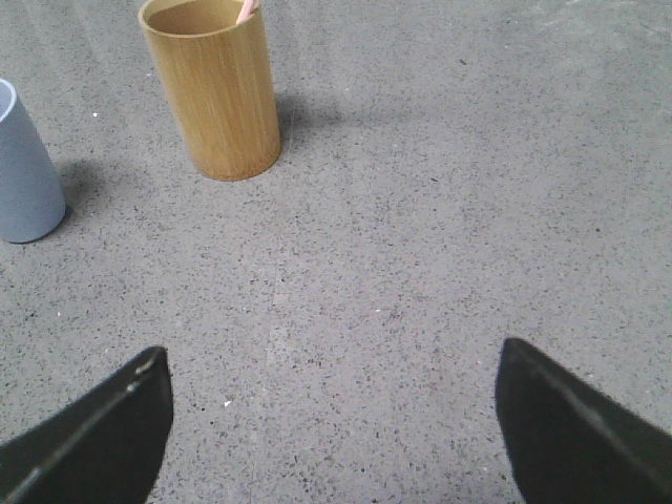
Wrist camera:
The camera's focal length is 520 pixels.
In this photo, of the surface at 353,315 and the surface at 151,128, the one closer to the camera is the surface at 353,315.
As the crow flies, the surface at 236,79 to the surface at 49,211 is 17.5 cm.
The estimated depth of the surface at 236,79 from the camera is 36.3 cm.
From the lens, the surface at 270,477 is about 28.5 cm away.
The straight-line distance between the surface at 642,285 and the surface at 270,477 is 27.0 cm.
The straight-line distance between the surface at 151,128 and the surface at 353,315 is 27.6 cm.
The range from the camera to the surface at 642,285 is 35.2 cm.
